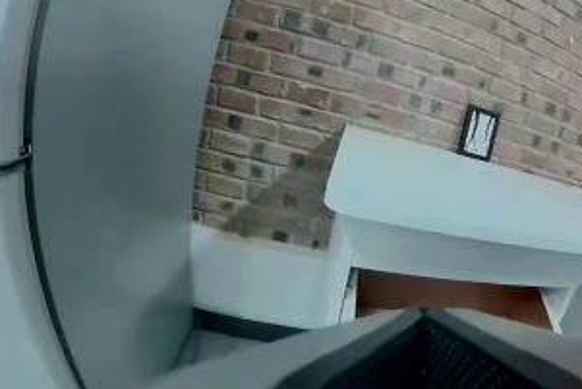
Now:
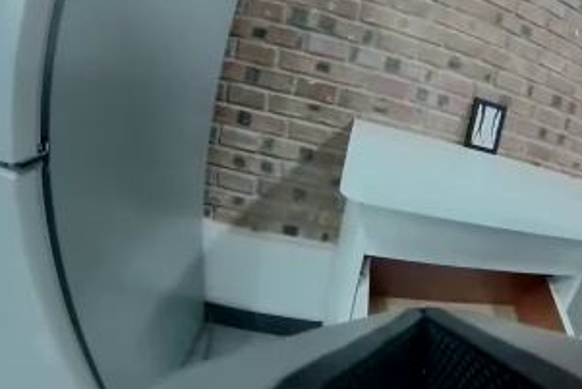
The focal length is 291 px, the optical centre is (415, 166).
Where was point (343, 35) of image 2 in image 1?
[336, 40]
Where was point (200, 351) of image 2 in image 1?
[187, 357]
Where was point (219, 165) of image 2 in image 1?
[208, 169]
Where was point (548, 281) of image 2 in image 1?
[540, 293]
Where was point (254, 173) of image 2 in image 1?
[243, 177]
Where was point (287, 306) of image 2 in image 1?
[275, 314]
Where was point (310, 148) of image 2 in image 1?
[301, 153]
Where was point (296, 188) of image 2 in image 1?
[286, 194]
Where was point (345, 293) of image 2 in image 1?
[331, 304]
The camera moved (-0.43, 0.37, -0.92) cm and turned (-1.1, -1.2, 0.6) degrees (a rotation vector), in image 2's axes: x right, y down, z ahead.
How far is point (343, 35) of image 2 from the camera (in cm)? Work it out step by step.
Match in image 1: (336, 40)
Lens distortion: too large to triangulate
Depth ~ 72.6 cm
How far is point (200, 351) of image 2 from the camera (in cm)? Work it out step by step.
Match in image 1: (187, 357)
Lens distortion: too large to triangulate
Depth ~ 69.8 cm
